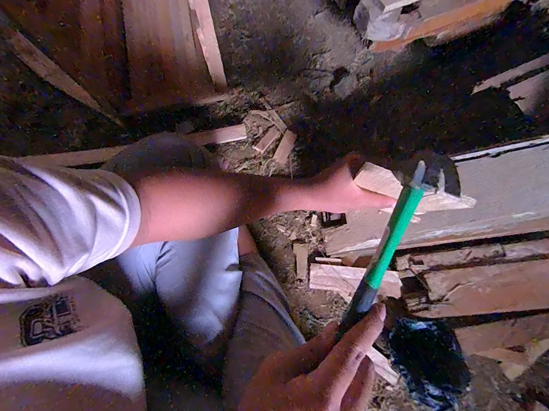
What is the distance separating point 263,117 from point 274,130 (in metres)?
0.05

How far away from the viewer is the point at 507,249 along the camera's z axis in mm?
530

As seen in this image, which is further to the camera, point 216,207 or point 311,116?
point 311,116

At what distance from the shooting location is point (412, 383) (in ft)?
1.74

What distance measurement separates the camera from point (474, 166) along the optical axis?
453mm

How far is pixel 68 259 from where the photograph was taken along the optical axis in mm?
220

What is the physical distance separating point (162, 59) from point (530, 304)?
104.7cm

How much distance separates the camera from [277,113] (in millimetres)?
686

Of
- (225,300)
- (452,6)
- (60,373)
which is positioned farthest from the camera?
(452,6)

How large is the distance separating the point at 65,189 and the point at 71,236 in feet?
0.14

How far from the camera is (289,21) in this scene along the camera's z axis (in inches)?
29.86

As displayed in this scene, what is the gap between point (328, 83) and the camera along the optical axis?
706mm

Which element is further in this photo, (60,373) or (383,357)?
(383,357)

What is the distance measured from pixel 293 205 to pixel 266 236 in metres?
0.23

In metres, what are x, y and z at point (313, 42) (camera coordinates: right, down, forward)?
(0.114, -0.471, 0.738)

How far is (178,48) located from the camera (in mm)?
723

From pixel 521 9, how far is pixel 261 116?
25.23 inches

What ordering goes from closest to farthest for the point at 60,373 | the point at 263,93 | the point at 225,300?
the point at 60,373
the point at 225,300
the point at 263,93

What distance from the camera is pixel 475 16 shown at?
0.61m

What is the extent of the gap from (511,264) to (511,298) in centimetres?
6.8

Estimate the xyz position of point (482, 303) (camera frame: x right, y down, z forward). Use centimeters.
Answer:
(41.5, 19.5, 50.9)

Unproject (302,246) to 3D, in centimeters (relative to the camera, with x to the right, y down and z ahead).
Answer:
(6.6, 9.7, 59.7)

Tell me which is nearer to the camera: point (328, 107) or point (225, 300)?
point (225, 300)
